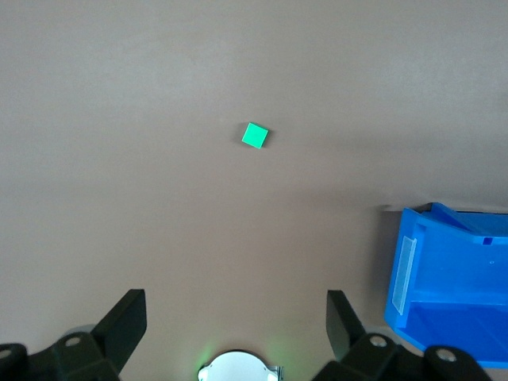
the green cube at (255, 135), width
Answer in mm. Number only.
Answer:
37
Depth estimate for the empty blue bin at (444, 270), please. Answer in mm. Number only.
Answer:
627
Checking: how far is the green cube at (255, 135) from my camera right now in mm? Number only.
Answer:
551
